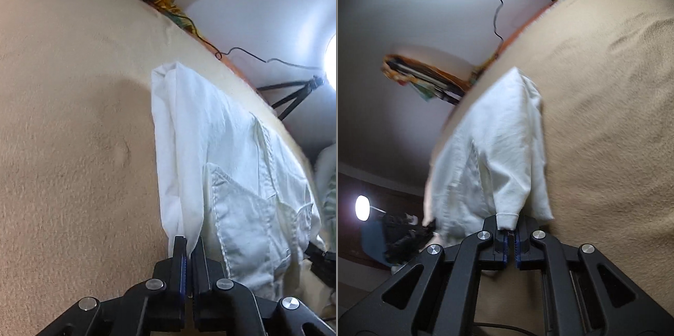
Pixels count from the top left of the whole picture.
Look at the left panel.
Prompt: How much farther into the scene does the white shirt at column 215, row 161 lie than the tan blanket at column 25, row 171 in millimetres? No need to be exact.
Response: 53 mm

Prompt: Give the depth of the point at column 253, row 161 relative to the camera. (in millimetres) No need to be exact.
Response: 183 mm

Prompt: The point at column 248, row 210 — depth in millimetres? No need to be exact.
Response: 151 mm

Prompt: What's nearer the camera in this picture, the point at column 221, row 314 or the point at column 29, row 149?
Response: the point at column 221, row 314

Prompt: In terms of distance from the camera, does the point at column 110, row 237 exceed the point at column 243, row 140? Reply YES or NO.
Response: NO

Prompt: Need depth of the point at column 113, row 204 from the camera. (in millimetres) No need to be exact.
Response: 123 mm

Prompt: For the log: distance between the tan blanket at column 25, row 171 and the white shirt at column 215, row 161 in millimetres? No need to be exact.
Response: 122 mm

